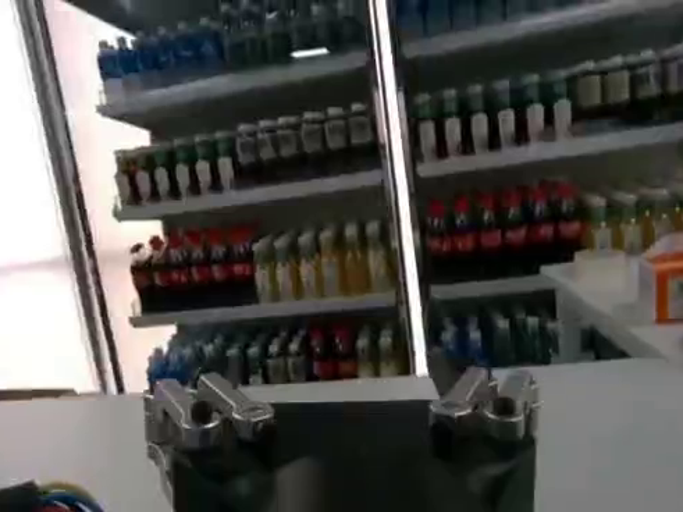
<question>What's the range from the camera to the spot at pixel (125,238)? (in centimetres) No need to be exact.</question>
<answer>It's about 218 cm away.</answer>
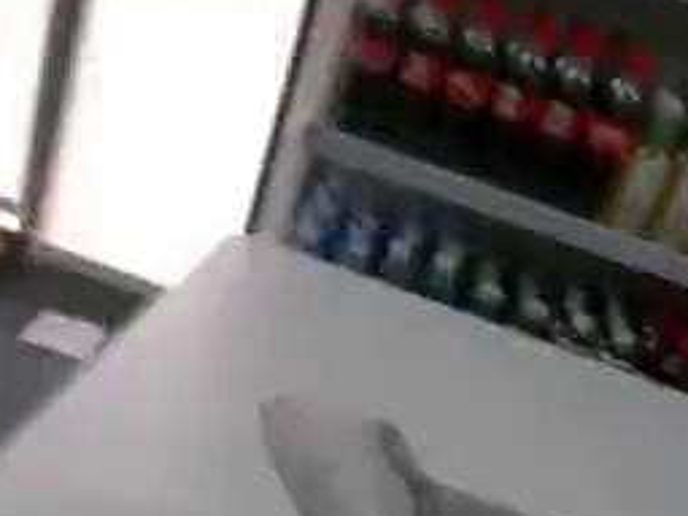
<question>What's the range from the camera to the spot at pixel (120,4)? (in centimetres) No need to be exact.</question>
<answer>It's about 197 cm away.</answer>
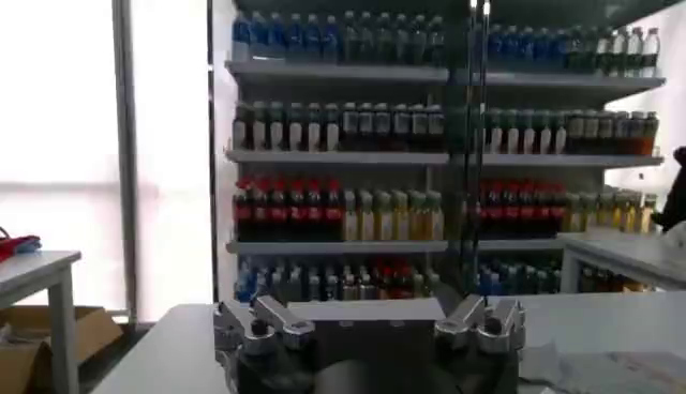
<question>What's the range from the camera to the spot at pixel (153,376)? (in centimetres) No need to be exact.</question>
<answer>It's about 43 cm away.</answer>
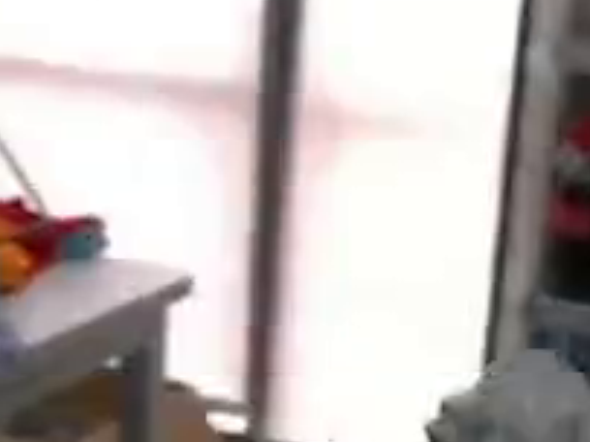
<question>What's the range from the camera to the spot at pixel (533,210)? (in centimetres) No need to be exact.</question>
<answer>It's about 131 cm away.</answer>
